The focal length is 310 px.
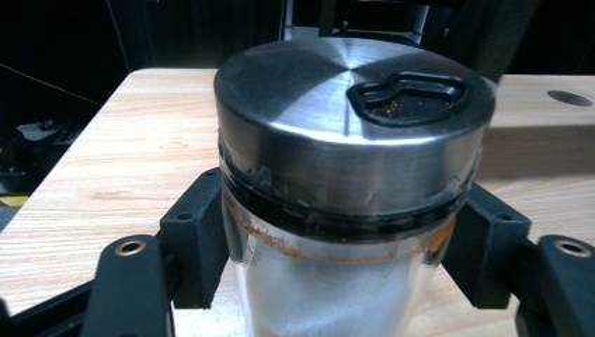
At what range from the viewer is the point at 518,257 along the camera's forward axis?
0.072 m

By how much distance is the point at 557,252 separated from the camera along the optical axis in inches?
2.53

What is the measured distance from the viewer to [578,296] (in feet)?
0.173

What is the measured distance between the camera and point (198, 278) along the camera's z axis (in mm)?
75

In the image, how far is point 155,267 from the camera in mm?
62

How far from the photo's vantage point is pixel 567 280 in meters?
0.057

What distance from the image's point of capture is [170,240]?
0.072 m

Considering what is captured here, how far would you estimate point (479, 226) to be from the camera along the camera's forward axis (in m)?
0.075

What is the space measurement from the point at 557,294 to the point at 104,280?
0.279 feet

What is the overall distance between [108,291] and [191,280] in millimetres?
22

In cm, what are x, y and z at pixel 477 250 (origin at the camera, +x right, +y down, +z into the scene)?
(4.5, 2.1, 7.6)

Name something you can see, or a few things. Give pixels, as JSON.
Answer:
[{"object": "glass shaker jar", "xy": [351, 141]}]

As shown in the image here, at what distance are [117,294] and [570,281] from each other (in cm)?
8.3

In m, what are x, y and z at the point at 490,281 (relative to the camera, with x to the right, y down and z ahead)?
(0.048, 0.028, 0.076)
